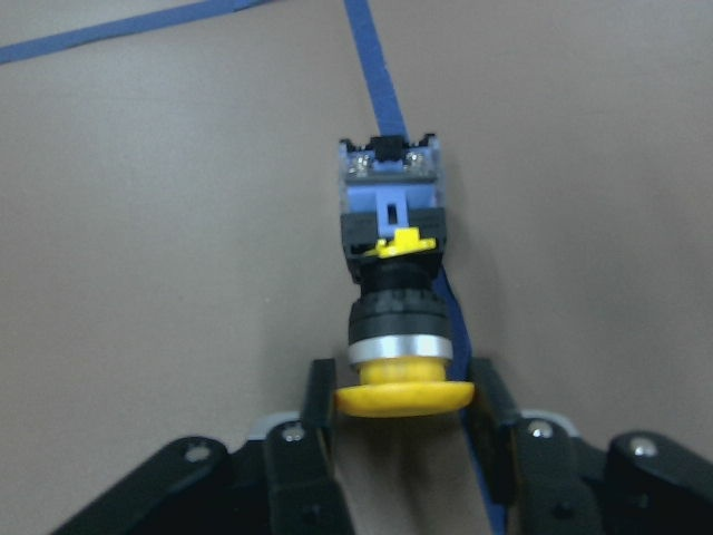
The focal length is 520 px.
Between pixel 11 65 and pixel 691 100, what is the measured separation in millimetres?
312

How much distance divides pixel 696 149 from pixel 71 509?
0.880 feet

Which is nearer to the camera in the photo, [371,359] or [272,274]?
[371,359]

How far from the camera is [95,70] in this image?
24.1cm

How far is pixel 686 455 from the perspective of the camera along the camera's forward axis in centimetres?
10.1

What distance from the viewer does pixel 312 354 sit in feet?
0.60

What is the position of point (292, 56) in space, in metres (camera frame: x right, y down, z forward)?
(-0.032, -0.098, 0.241)

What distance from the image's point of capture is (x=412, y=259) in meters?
0.15

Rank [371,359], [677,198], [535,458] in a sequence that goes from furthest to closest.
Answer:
[677,198], [371,359], [535,458]

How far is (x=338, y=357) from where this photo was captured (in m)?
0.18

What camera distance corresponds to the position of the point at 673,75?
229mm

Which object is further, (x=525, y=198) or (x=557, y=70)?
(x=557, y=70)

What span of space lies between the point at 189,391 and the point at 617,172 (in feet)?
0.61

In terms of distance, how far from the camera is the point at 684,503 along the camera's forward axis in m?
0.09

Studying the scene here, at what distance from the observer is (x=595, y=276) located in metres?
0.19

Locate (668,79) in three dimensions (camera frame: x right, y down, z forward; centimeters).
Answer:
(13.7, -8.3, 22.8)

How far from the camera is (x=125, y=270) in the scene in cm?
19.9

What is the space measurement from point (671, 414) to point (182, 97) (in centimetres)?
23.1

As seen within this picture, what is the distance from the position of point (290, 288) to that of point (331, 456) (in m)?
0.09

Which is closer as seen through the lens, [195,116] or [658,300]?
[658,300]

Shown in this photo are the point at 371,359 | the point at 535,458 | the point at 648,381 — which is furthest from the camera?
the point at 648,381

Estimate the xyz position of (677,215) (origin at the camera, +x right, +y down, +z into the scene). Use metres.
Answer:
(0.123, -0.020, 0.200)

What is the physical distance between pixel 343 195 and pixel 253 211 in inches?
2.40
